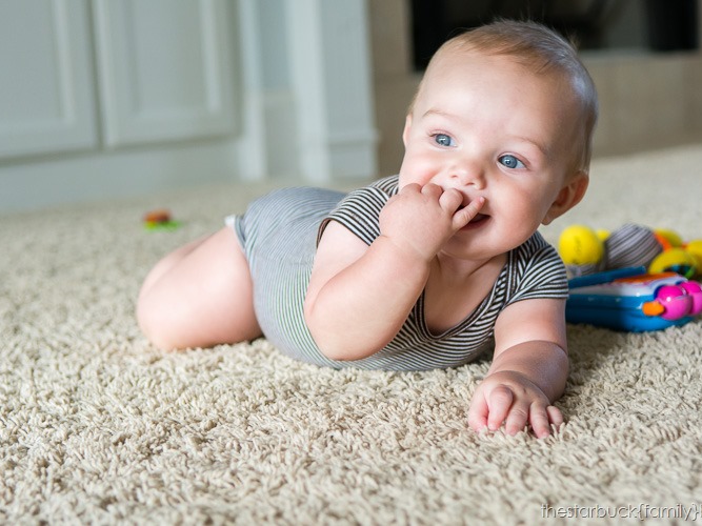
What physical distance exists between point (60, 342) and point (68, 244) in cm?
65

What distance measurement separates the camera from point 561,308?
79cm

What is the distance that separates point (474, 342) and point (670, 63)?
282cm

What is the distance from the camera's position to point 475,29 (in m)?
0.76

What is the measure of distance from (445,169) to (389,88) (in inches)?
76.6

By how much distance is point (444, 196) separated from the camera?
26.4 inches

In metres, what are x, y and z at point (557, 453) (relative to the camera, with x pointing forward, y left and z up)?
(0.59, -0.14, -0.13)

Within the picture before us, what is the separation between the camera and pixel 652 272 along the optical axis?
99 cm

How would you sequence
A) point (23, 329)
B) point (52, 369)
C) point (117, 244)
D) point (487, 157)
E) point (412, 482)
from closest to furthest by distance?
point (412, 482)
point (487, 157)
point (52, 369)
point (23, 329)
point (117, 244)

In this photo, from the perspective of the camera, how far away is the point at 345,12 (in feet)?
7.80

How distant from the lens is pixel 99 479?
60cm

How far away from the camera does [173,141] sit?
237 centimetres

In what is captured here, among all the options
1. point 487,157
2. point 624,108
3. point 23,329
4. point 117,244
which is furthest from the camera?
point 624,108

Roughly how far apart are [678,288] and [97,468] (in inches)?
22.1

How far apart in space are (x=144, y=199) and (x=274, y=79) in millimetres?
566

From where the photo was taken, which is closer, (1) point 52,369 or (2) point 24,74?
(1) point 52,369

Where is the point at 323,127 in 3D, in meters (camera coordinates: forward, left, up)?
(2.42, 0.07, 0.36)

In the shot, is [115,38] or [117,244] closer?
[117,244]

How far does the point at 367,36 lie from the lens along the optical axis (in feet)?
8.12

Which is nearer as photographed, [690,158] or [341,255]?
[341,255]

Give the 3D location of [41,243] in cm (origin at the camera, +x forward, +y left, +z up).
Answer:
(158, 54, 3)

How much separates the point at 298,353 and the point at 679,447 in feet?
1.18

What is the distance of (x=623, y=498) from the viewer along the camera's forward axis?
530 mm
